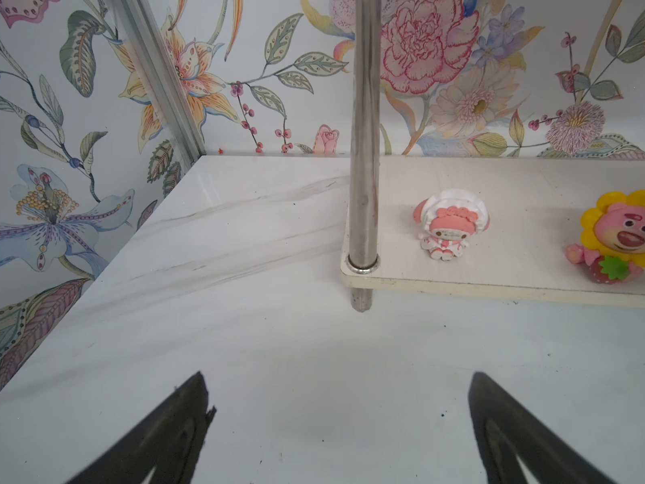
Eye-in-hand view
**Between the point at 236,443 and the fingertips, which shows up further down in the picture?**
the point at 236,443

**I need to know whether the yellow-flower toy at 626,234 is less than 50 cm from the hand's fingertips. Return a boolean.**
true

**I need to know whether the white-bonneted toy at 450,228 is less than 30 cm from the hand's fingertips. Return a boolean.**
true

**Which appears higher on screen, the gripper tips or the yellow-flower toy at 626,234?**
the yellow-flower toy at 626,234

